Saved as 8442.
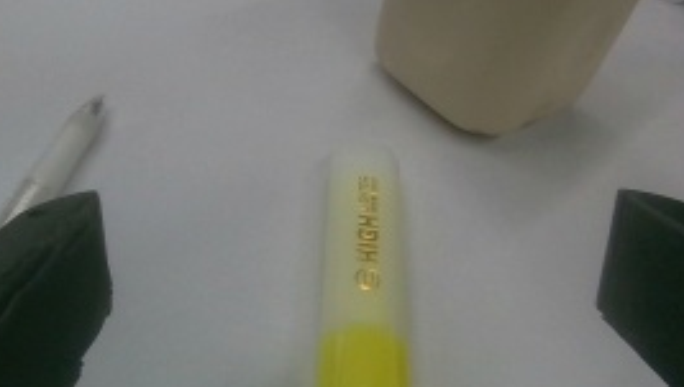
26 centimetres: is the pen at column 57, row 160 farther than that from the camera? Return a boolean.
False
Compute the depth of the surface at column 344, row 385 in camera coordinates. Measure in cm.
14.2
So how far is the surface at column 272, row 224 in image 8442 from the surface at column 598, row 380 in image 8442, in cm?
11.3
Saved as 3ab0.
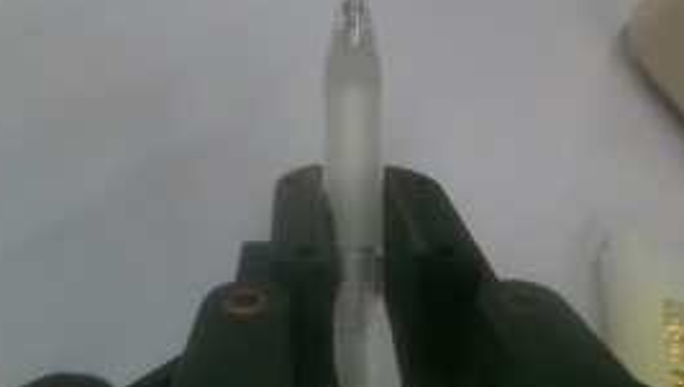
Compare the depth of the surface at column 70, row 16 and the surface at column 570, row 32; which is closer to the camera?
surface at column 70, row 16
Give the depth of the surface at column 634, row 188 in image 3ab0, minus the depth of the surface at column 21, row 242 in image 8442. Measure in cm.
11.5
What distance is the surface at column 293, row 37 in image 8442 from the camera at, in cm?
27.9
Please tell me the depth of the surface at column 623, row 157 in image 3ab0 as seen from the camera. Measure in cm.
18.9
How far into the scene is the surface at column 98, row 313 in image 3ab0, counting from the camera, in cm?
13.8
